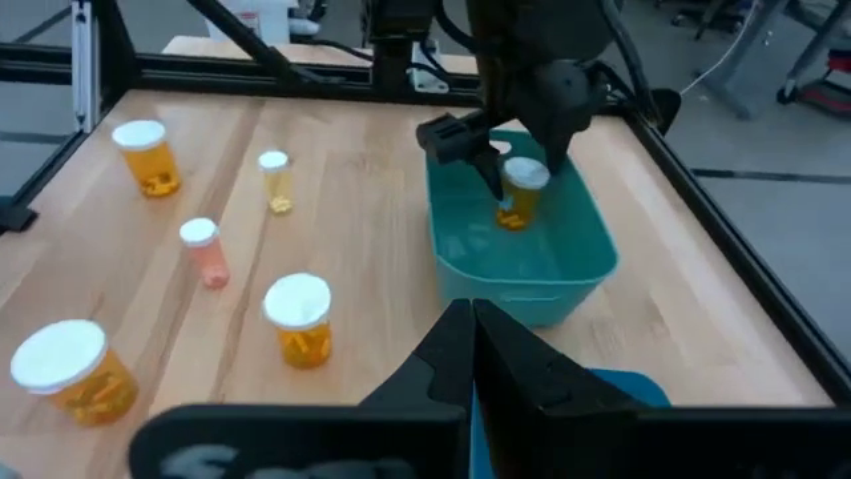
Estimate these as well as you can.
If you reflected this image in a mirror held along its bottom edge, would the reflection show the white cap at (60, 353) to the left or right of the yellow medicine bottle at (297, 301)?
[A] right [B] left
B
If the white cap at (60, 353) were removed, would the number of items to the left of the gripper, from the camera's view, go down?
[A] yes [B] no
A
